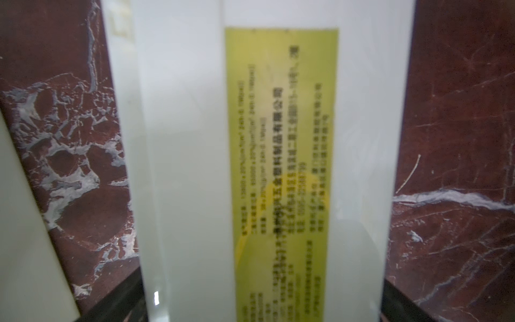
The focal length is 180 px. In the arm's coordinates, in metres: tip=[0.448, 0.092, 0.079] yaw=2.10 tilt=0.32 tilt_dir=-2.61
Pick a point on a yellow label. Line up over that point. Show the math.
Yellow label: at (281, 63)
Going straight down, the gripper lands at: (254, 209)
Error right in the image ~ 0.007 m
Error up in the image ~ 0.079 m
Image right, in the arm's axes = (cos(yaw), sin(yaw)) = (cos(2.10), sin(2.10)) = (-0.505, 0.863)
Image up, in the arm's axes = (-sin(yaw), cos(yaw)) = (-0.863, -0.505)
Move = error right * image right + error up * image up = 0.007 * (-0.505, 0.863) + 0.079 * (-0.863, -0.505) = (-0.072, -0.034) m
Goal = tip + move = (0.448, 0.092) + (-0.072, -0.034) = (0.376, 0.058) m
Distance to move = sqrt((-0.072)**2 + (-0.034)**2) = 0.080 m
Lined up before the move (within 0.02 m)? 0.080 >= 0.02, so no
